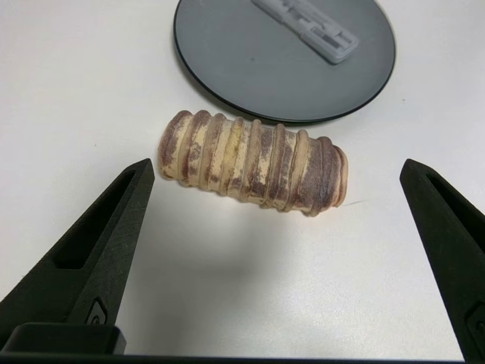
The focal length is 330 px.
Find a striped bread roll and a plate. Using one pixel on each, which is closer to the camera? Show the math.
Striped bread roll: pixel (252, 161), depth ~ 24.9 cm
Plate: pixel (250, 65), depth ~ 32.8 cm
Compare the depths: 24.9 < 32.8
Closer: striped bread roll
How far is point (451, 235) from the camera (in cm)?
9.3
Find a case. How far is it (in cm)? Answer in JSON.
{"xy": [306, 28], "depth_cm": 34.0}
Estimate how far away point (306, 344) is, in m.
0.239
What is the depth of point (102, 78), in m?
0.315
